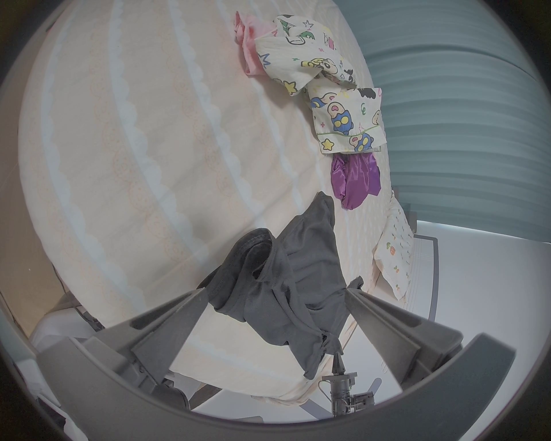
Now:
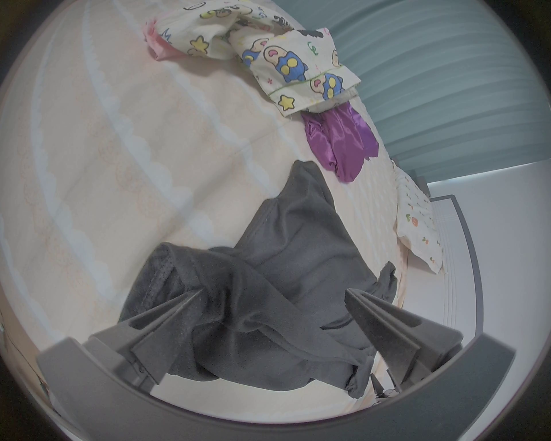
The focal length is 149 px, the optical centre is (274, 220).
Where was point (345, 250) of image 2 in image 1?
[330, 258]
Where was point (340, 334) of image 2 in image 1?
[311, 316]
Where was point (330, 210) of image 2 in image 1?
[331, 231]
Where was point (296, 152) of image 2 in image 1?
[322, 184]
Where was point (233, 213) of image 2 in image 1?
[278, 221]
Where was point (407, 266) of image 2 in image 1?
[374, 285]
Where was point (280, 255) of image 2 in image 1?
[295, 252]
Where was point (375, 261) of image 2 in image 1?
[349, 272]
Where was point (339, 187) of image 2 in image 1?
[341, 211]
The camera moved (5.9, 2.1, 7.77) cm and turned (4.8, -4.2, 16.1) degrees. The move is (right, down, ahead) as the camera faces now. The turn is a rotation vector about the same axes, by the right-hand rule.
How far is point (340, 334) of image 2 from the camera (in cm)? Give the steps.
Match in image 1: (311, 316)
Lens distortion: too large to triangulate
Depth by eye ≈ 19.8 cm
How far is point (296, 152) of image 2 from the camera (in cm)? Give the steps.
Match in image 1: (322, 184)
Lens distortion: small
Without the rotation = (322, 184) rotated by (-4.8, 4.2, -16.1) degrees = (323, 183)
Parallax in y = 183 - 152 = 31 px
Pixels from centre = 183 - 220 = -37 px
Depth = (focal length * move down - pixels from centre * move ahead) / parallax = (149 * 2.1 - (-37) * 7.77) / 31 = (312.9 - (-287.49)) / 31 = 600.39 / 31 = 19.4 cm
